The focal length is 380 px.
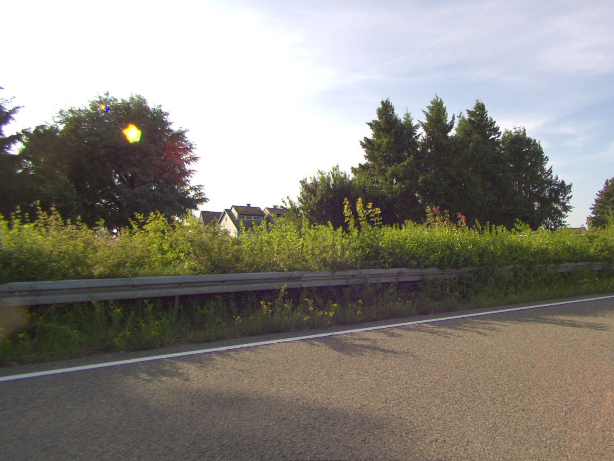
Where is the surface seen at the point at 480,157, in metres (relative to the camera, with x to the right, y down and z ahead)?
(18.04, -7.26, 38.61)

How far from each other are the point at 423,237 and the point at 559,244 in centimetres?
579

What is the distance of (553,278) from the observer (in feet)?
35.5

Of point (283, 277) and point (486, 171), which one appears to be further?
point (486, 171)

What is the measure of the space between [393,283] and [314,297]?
2.35 metres

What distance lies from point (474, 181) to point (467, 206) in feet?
7.58

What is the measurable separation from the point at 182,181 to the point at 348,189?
12442mm

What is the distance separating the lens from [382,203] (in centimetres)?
3049

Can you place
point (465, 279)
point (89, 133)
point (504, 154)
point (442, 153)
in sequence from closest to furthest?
1. point (465, 279)
2. point (89, 133)
3. point (442, 153)
4. point (504, 154)

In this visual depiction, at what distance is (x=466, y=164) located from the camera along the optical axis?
39.0 metres

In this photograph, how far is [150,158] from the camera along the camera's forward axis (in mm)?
26251

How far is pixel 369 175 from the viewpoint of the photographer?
34.4 meters

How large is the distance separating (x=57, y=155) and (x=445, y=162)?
109 feet

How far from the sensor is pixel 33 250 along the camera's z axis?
210 inches

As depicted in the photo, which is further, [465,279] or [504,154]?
[504,154]

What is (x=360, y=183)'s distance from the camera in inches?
1247

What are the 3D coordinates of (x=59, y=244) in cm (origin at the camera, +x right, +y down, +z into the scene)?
(-376, 21, 589)

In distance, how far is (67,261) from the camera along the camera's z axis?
5743 mm

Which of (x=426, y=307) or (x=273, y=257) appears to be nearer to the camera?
(x=273, y=257)

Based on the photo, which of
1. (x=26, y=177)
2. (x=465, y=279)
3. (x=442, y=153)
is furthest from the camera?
(x=442, y=153)

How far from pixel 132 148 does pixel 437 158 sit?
1134 inches

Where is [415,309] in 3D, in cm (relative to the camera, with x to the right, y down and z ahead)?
(217, 152, 744)

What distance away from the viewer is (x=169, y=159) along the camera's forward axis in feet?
88.2
